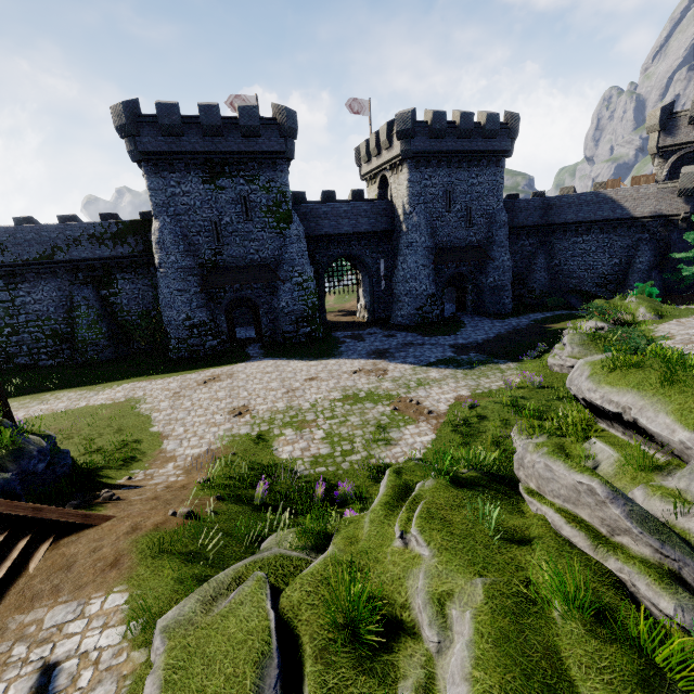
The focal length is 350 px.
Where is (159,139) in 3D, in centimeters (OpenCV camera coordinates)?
(-1242, -1378, 2303)

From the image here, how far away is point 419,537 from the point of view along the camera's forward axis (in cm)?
541

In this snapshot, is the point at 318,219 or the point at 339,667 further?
the point at 318,219

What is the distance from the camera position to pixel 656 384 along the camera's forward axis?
7586 mm

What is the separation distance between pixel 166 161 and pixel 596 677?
98.2 ft

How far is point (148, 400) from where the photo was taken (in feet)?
60.0

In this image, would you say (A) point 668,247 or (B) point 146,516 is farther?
(A) point 668,247

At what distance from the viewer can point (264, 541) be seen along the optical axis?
8.00 metres

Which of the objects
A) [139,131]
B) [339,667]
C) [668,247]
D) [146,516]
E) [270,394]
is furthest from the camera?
[668,247]

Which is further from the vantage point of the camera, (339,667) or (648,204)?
(648,204)

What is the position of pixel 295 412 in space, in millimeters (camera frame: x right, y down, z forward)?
(-2343, 2984, 15781)

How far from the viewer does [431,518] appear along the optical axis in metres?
5.79

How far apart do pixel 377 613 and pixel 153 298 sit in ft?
97.8

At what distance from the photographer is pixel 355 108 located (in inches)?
1358

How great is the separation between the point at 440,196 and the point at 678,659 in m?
31.8

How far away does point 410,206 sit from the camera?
98.1 ft

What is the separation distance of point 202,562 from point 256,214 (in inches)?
979

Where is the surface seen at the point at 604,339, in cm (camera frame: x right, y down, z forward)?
(1128, -31, 1520)

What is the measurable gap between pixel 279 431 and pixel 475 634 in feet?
36.9

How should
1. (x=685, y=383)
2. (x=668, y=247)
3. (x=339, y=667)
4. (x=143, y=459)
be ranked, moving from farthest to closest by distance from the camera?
(x=668, y=247), (x=143, y=459), (x=685, y=383), (x=339, y=667)

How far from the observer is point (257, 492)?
31.8ft

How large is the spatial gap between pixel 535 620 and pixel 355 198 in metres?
35.4

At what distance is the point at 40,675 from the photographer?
467 cm
